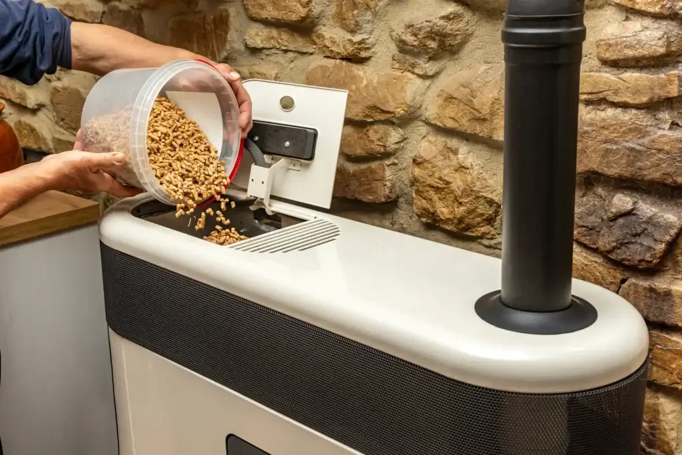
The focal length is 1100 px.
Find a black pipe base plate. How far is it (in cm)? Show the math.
Pixel: (535, 319)
Opposite edges: (477, 312), (595, 319)
Span in pixels = √((595 − 477)² + (319 − 312)²) = 118 px
Physical span ≈ 14.5 cm
Distance from the camera = focal length × physical span / span in pixels = 1100 × 14.5 / 118 = 135.2 cm
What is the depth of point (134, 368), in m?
1.709
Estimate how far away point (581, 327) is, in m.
1.334
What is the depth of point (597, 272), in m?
1.554
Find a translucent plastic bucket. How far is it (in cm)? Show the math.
Pixel: (134, 110)
Opposite edges: (80, 126), (237, 105)
Span in pixels = √((237 − 80)² + (126 − 105)²) = 158 px
Physical span ≈ 24.3 cm
Distance from the camera = focal length × physical span / span in pixels = 1100 × 24.3 / 158 = 169.2 cm
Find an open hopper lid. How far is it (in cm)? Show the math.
Pixel: (292, 142)
Opposite edges: (286, 198), (300, 84)
Span in pixels = √((300 − 286)² + (198 − 84)²) = 115 px
Physical span ≈ 18.1 cm
Distance from the camera = focal length × physical span / span in pixels = 1100 × 18.1 / 115 = 173.1 cm
